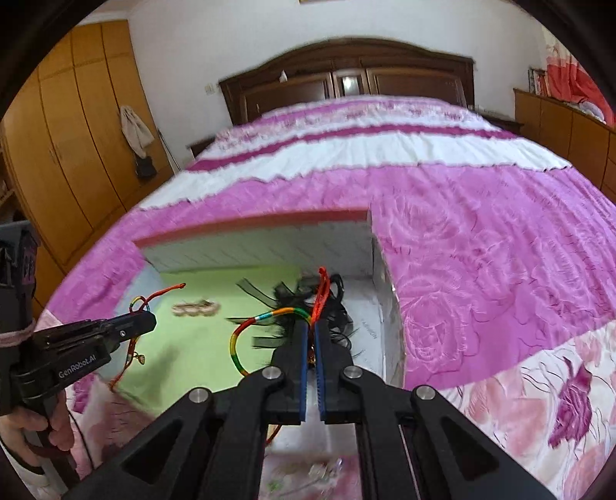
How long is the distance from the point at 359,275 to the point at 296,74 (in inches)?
72.87

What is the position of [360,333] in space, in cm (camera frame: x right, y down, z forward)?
(4.3, 5.4, 18.4)

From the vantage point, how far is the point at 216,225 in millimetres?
198

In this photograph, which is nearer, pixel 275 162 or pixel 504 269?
pixel 504 269

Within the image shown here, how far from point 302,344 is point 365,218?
106mm

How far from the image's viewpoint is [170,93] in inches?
58.04

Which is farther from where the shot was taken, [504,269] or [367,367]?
[504,269]

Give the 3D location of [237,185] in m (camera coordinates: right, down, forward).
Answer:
(-0.148, -0.173, 0.463)

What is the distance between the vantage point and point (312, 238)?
0.19 meters

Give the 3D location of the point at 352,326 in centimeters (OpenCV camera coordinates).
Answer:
(3.7, 4.9, 19.0)

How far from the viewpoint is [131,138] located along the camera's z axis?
1.41 meters

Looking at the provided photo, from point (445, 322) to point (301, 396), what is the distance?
14.8cm

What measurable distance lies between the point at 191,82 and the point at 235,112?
1.876 feet

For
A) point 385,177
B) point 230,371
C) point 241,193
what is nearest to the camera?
point 230,371

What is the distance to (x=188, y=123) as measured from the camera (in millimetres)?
1709

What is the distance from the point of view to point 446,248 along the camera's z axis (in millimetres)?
219

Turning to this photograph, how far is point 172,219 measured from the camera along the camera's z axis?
457mm

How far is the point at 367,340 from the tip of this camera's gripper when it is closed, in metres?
0.07

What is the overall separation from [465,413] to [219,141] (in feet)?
4.79

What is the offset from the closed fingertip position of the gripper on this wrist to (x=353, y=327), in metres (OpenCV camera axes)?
(0.036, 0.013, 0.060)

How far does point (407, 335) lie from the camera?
16.9cm

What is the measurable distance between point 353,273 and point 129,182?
7.353ft

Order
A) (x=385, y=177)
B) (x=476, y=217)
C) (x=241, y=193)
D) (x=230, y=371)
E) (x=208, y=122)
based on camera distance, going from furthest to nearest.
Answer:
(x=208, y=122) > (x=241, y=193) > (x=385, y=177) > (x=476, y=217) > (x=230, y=371)

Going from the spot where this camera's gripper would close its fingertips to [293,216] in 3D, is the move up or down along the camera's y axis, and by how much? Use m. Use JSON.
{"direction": "up", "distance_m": 0.076}

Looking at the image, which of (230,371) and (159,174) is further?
(159,174)

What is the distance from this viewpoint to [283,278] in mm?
232

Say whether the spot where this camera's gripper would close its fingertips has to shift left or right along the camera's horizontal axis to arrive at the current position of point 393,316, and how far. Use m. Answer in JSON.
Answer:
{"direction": "right", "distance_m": 0.057}
